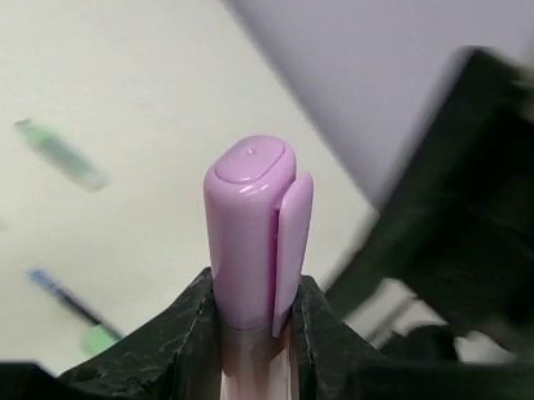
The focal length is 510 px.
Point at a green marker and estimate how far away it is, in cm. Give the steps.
Position in the image: (40, 137)
Edge pixels: (19, 121), (101, 187)
Apparent size = √((101 - 19)² + (187 - 121)²) = 105 px
Real size ≈ 10.6 cm
Distance = focal length · real size / apparent size = 510 · 10.6 / 105 = 51.5 cm
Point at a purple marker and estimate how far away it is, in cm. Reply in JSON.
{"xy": [257, 202], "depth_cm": 9.2}
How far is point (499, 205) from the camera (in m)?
0.176
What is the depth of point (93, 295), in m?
0.477
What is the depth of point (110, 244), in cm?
51.3
